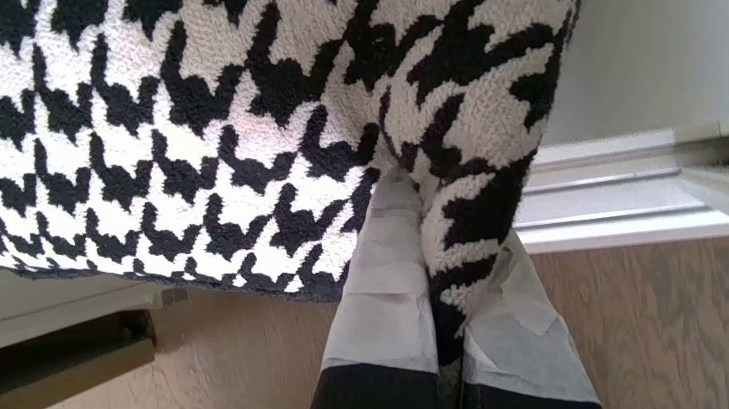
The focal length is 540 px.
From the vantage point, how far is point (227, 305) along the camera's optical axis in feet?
2.94

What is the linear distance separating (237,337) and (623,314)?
0.59 meters

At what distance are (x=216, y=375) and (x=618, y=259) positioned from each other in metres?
0.67

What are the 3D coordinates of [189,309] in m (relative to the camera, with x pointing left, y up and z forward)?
(0.299, -0.179, 0.934)

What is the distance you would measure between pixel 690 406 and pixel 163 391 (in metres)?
0.84

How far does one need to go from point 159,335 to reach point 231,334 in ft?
0.52

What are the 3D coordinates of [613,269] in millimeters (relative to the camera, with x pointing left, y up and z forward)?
(-304, -79, 651)

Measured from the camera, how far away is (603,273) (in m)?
0.66

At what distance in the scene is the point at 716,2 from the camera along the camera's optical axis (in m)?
0.14

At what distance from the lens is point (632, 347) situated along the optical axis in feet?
2.13

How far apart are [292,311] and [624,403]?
18.85 inches

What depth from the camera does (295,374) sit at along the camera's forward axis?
0.86m

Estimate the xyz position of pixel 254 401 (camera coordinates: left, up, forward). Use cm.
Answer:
(18.1, -32.6, 90.0)

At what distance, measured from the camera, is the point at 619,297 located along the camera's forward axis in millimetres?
651

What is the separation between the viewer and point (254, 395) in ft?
2.95

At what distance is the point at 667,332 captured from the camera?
0.63m

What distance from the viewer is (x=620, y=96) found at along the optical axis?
153mm

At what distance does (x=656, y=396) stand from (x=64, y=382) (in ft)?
2.77
